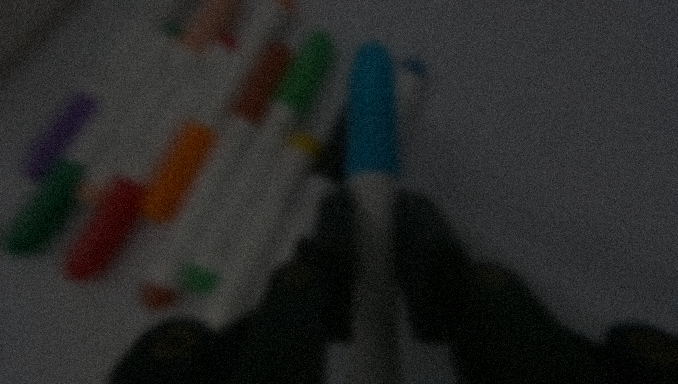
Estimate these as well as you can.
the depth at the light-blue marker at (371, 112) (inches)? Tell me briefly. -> The depth of the light-blue marker at (371, 112) is 3.9 inches.
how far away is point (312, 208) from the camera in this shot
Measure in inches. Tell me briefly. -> The camera sees point (312, 208) at a depth of 5.8 inches.
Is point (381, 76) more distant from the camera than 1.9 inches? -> yes
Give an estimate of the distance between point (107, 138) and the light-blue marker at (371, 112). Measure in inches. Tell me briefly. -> A straight line from point (107, 138) to the light-blue marker at (371, 112) would be 5.5 inches long.
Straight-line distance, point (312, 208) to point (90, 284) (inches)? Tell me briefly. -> Point (312, 208) and point (90, 284) are 4.3 inches apart.
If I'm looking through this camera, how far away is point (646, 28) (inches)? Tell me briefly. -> The z-distance from the camera to point (646, 28) is 7.0 inches.
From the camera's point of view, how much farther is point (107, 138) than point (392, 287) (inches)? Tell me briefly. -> The depth of point (107, 138) exceeds that of point (392, 287) by 3.2 inches.
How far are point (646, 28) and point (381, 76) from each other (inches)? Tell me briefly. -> The distance of point (646, 28) from point (381, 76) is about 6.7 inches.
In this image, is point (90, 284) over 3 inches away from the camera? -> yes
